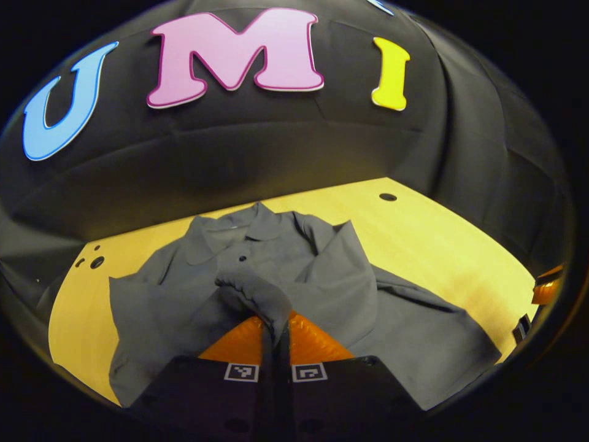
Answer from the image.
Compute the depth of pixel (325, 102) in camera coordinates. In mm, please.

396

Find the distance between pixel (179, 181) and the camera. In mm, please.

399

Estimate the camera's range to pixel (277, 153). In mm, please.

456

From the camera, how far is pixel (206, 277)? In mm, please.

302

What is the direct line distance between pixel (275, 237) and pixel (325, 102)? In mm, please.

388

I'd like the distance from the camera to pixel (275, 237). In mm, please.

397

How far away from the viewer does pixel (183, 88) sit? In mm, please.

250

